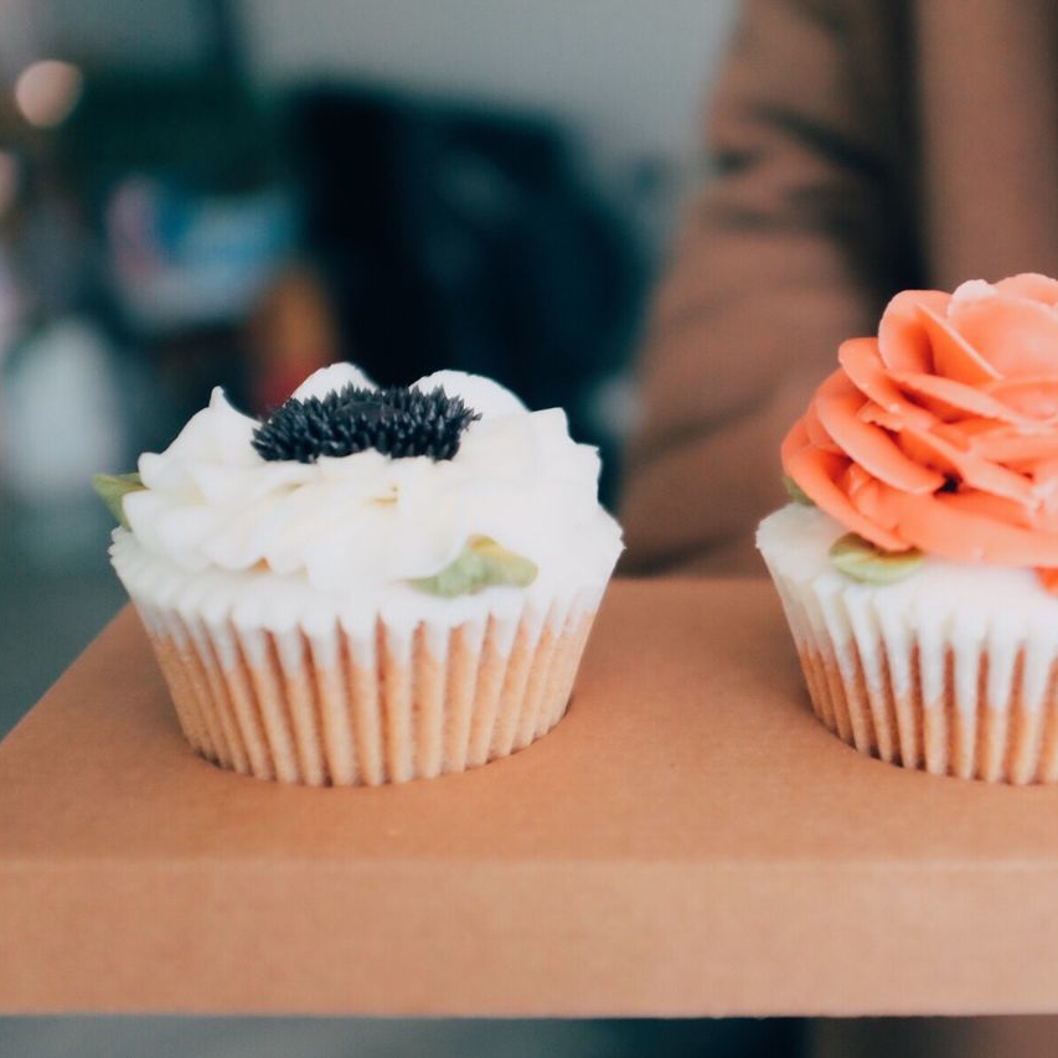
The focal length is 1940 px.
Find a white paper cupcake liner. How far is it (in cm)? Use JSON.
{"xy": [1002, 666], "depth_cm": 26.9}
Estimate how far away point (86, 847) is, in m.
0.249
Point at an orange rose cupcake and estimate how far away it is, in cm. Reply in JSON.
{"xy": [1015, 537], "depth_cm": 26.1}
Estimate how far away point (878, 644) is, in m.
0.273
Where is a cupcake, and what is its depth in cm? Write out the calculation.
Pixel: (364, 574)
Edges: (130, 593), (617, 555)
Apparent span = √((617 − 130)² + (593 − 555)²) = 488 px
Physical span ≈ 6.8 cm
Depth = focal length × physical span ÷ apparent span = 1940 × 6.8 ÷ 488 = 27.0 cm
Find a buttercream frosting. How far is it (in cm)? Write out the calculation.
Pixel: (372, 497)
Edges: (124, 507), (595, 488)
Apparent span = √((595 − 124)² + (507 − 488)²) = 471 px
Physical span ≈ 6.5 cm
Depth = focal length × physical span ÷ apparent span = 1940 × 6.5 ÷ 471 = 26.8 cm
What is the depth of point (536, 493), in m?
0.273
